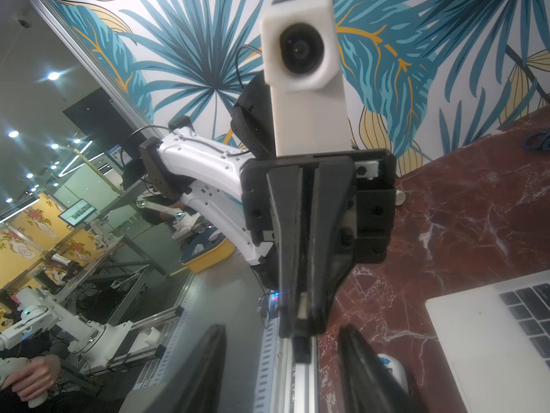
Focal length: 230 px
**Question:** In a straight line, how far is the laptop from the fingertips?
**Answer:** 37.1cm

